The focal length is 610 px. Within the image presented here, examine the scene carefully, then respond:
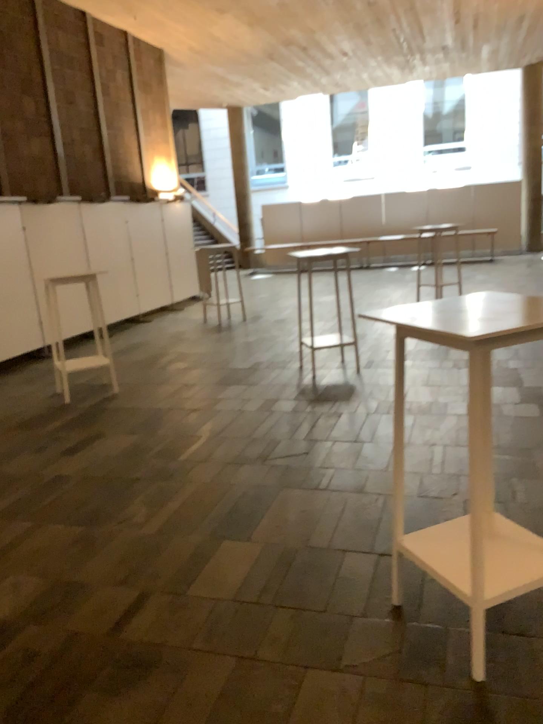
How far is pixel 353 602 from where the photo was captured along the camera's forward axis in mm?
2453

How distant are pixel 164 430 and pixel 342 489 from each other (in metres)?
1.70

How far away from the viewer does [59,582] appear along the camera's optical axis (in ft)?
9.09

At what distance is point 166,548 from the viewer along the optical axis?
2990mm

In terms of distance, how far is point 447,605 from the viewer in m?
2.33

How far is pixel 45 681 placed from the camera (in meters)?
2.17

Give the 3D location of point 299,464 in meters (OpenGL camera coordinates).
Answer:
(0.19, -0.69, -3.86)

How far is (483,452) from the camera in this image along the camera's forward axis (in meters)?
2.24

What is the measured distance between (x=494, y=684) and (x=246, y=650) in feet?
2.80

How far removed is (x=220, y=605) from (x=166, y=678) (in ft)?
1.39

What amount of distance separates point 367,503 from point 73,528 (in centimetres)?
158

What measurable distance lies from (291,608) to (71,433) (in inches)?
111

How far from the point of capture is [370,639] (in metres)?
2.23

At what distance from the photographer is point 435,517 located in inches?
120

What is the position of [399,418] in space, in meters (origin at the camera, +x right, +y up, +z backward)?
(0.58, -0.29, -2.78)

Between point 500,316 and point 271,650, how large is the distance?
1422 mm

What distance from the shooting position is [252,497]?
3441 mm

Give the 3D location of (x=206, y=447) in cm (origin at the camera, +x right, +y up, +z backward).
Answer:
(-45, -65, -427)
